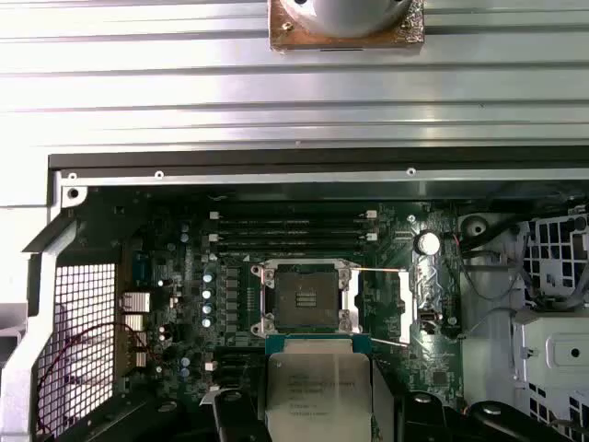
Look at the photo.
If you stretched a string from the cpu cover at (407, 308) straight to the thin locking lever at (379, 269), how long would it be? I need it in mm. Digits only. 44
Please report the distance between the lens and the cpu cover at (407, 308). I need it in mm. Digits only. 337
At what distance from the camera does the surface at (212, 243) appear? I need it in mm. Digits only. 340
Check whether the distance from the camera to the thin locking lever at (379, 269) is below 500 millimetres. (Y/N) Y
